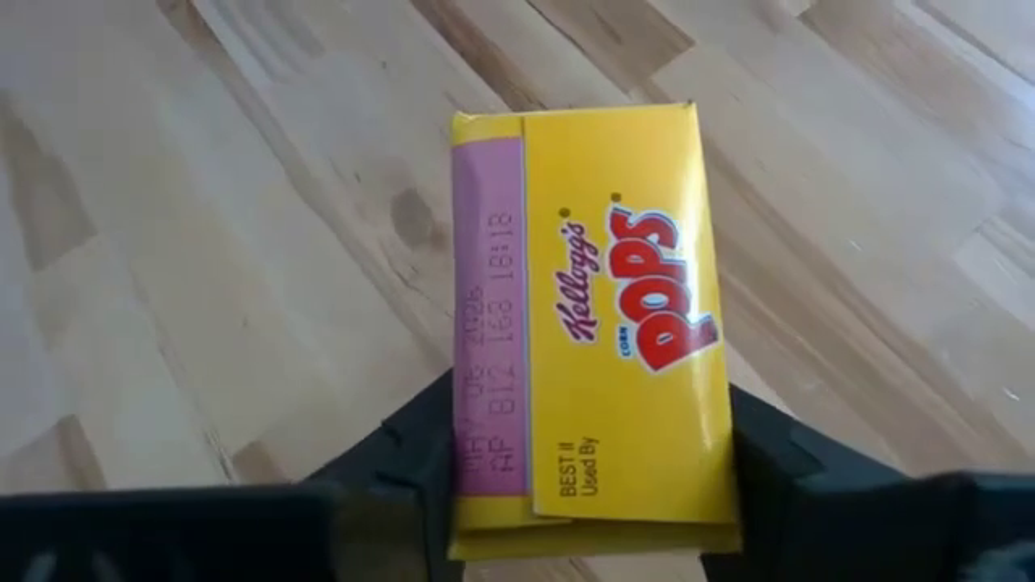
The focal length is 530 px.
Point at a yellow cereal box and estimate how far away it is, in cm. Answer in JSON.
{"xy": [594, 430], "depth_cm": 7.2}
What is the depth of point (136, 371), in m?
0.217
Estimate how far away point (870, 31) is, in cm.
23.3
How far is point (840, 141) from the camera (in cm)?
21.9
